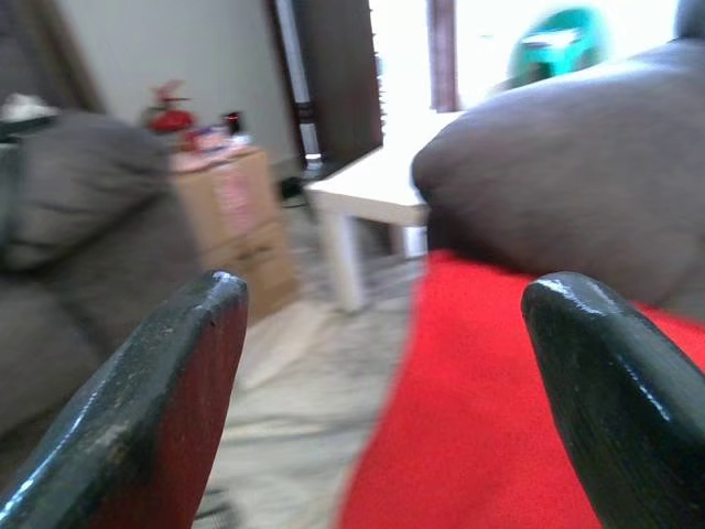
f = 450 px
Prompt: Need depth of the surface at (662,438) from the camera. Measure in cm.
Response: 5.8 centimetres

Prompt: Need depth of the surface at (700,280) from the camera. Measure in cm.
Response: 40.6 centimetres

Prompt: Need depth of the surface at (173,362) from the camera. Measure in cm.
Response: 6.3 centimetres

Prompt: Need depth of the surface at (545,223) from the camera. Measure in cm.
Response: 38.8 centimetres

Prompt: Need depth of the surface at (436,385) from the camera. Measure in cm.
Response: 38.7 centimetres

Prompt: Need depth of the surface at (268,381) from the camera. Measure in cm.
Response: 95.1 centimetres

